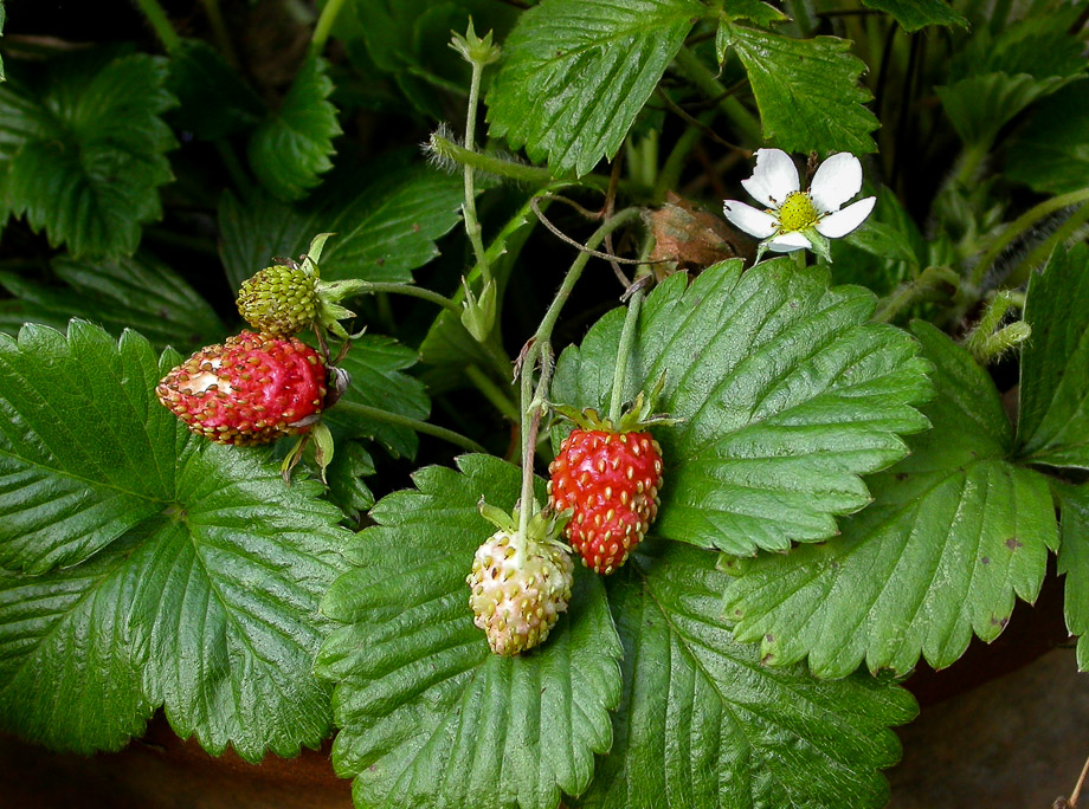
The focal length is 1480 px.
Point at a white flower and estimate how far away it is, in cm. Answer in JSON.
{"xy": [799, 205], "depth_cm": 17.5}
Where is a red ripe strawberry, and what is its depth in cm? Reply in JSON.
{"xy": [247, 389], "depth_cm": 15.9}
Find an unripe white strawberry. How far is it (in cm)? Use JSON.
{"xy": [519, 588], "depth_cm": 15.2}
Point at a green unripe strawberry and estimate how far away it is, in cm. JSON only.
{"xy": [279, 299], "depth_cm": 16.4}
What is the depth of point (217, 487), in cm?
17.3
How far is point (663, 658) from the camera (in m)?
0.163
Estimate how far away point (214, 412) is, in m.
0.160
